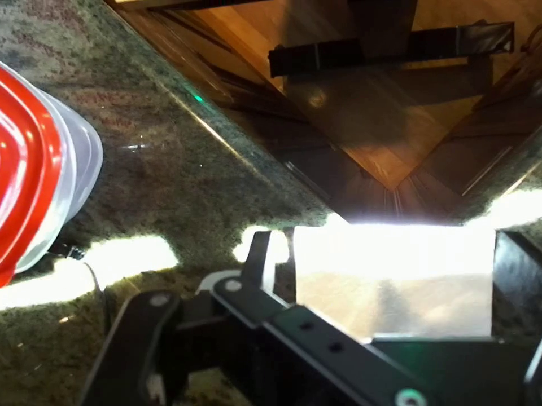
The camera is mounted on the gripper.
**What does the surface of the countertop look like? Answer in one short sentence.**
It is dark and speckled, like polished stone.

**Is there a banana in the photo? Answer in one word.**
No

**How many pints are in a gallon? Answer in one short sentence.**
There are eight pints in a gallon.

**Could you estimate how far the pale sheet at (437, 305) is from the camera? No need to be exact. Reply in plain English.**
Roughly 33 cm from the viewpoint.

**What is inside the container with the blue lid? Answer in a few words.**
The lid is red, not blue.

